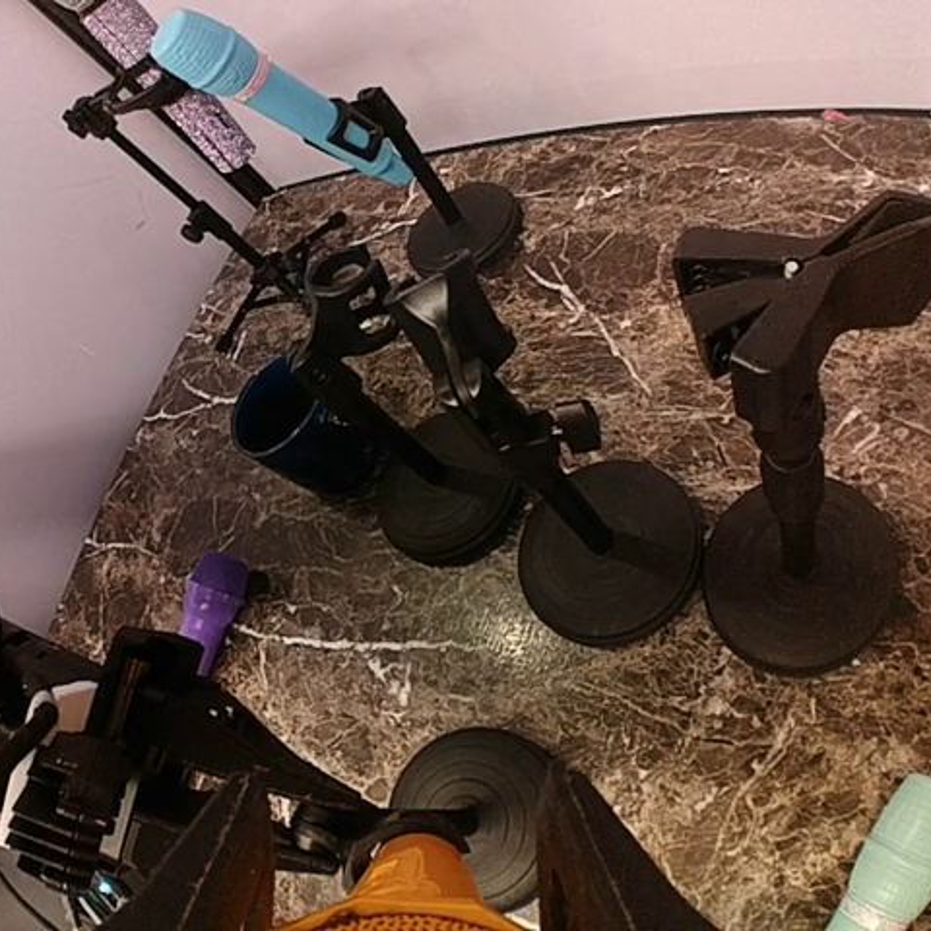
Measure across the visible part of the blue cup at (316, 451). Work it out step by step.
True size ≈ 11.9 cm
Edge pixels: (245, 389), (359, 490)
Size in pixels = √((359 - 245)² + (490 - 389)²) = 152 px
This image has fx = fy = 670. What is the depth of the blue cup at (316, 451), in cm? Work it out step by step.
Distance from the camera = focal length · true size / size in pixels = 670 · 11.9 / 152 = 52.5 cm
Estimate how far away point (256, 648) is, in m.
0.50
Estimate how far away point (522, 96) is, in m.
0.57
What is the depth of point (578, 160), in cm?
53.8
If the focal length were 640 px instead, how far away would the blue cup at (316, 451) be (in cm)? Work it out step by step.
Distance from the camera = focal length · true size / size in pixels = 640 · 11.9 / 152 = 50.1 cm
